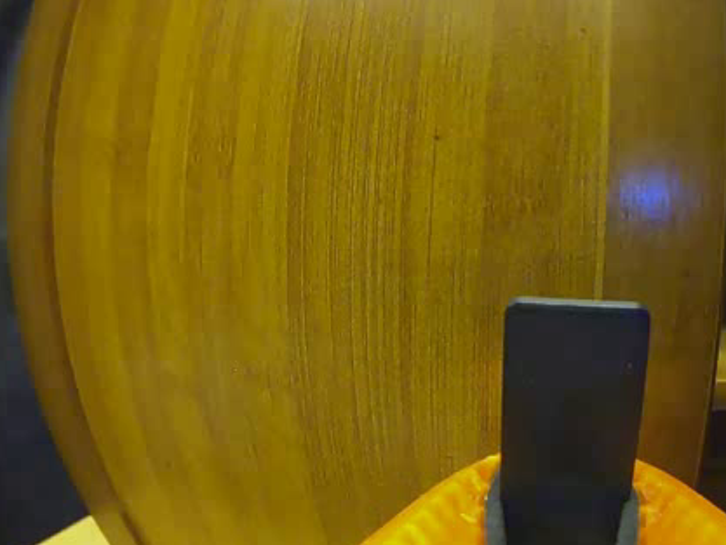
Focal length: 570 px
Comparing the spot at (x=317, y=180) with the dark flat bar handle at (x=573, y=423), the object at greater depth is the spot at (x=317, y=180).
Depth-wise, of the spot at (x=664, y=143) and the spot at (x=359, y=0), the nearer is the spot at (x=664, y=143).
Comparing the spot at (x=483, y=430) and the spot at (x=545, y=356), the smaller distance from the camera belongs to the spot at (x=545, y=356).
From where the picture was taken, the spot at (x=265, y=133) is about 16 cm away.
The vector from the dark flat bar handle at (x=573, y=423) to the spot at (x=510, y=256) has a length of 5 cm.
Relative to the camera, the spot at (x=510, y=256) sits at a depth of 14 cm.
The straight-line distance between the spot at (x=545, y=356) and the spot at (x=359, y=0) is 12 cm.
